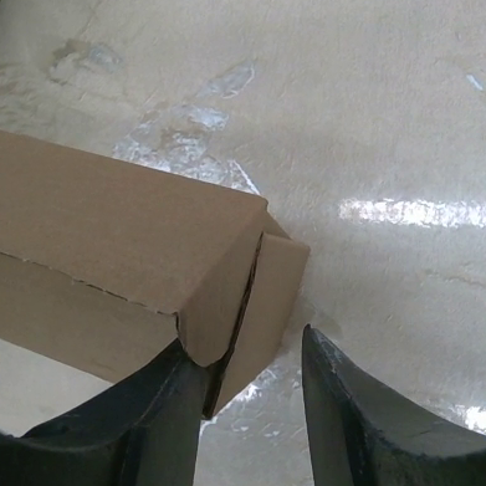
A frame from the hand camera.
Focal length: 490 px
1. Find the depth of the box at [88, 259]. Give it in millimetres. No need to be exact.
about 112 millimeters
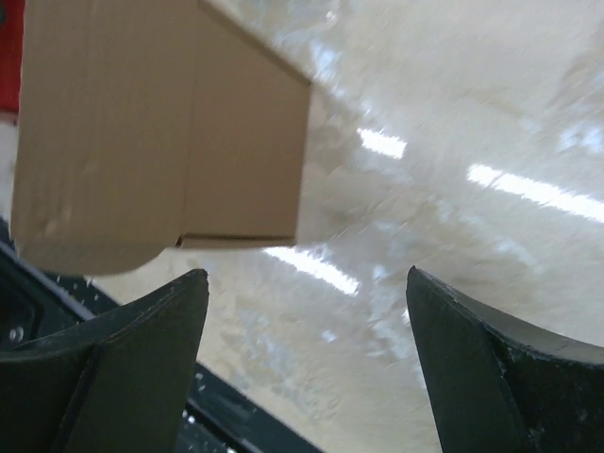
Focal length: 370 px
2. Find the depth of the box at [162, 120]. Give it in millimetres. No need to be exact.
about 148 millimeters
